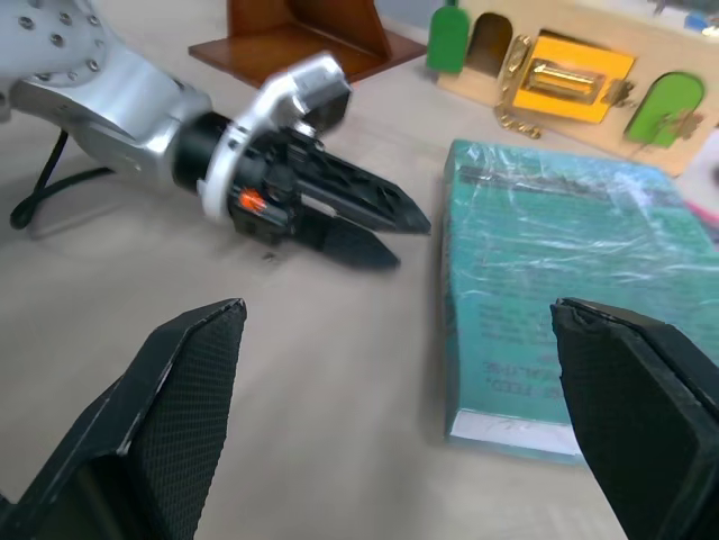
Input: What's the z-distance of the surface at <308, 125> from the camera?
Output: 10.1 in
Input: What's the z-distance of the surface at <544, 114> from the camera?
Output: 17.5 in
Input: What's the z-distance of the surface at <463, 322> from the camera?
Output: 8.5 in
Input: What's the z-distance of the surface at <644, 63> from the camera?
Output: 15.5 in
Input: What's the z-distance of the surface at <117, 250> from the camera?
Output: 10.3 in
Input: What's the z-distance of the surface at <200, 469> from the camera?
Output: 2.9 in
